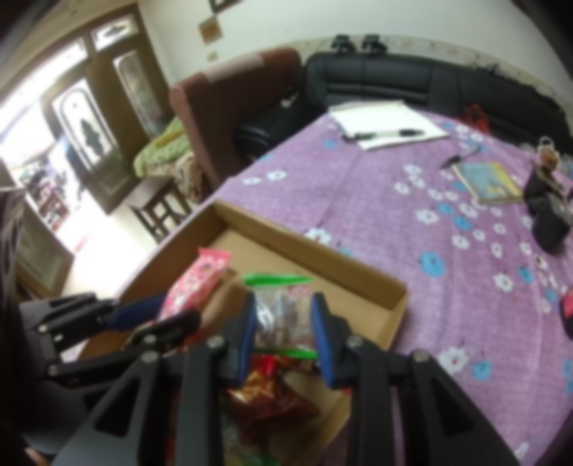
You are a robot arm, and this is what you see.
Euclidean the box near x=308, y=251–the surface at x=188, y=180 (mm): 1476
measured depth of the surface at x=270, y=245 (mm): 204
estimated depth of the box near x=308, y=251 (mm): 169
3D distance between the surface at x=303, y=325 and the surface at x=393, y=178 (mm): 223
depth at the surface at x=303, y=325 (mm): 107
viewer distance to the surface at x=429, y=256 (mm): 168
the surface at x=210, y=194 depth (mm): 1446
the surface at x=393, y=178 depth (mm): 245
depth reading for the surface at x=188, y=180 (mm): 1397
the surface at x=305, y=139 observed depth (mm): 345
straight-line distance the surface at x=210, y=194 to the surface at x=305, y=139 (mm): 1243
